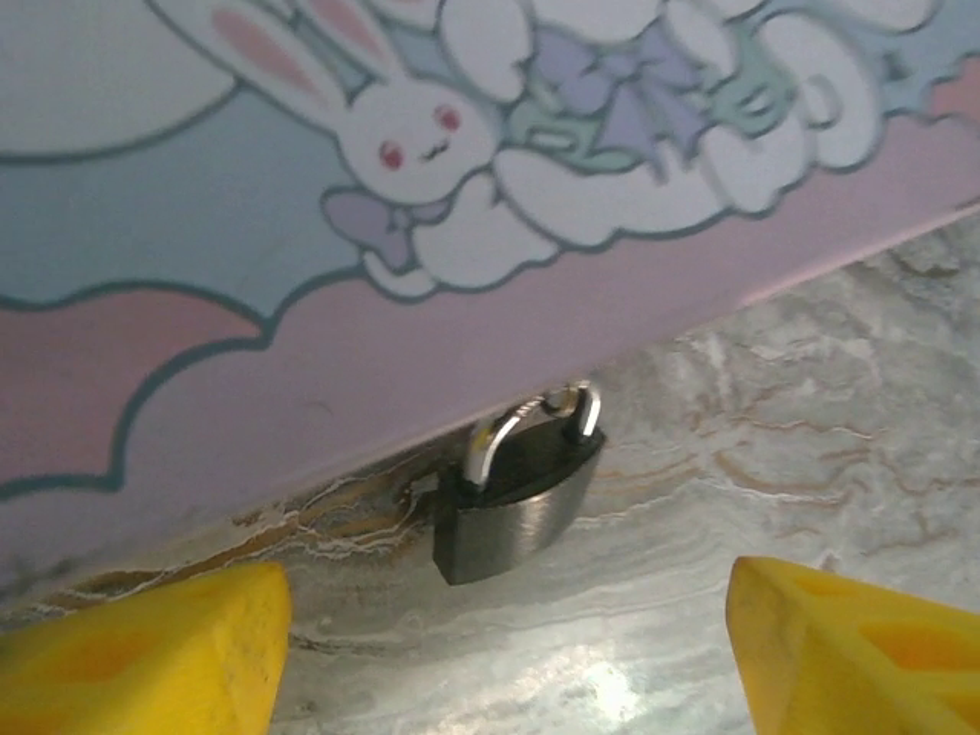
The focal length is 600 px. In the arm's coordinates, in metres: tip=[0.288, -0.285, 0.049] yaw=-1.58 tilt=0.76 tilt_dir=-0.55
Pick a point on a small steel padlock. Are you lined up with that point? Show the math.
Small steel padlock: pixel (513, 496)
Spot straight below the gripper: (460, 576)
Offset right in the picture ≈ 0.004 m
Offset up in the picture ≈ 0.015 m
Picture right, in the arm's axes = (cos(yaw), sin(yaw)) = (cos(-1.58), sin(-1.58)) = (-0.009, -1.000)
Picture up, in the arm's axes = (-sin(yaw), cos(yaw)) = (1.000, -0.009)
Move = offset right × picture right + offset up × picture up = 0.004 × (-0.009, -1.000) + 0.015 × (1.000, -0.009) = (0.015, -0.004) m
New position = tip + move = (0.288, -0.285) + (0.015, -0.004) = (0.303, -0.289) m
Distance to move = √(0.015² + (-0.004)²) = 0.016 m
Lined up (within 0.02 m)? 0.016 < 0.02, so yes
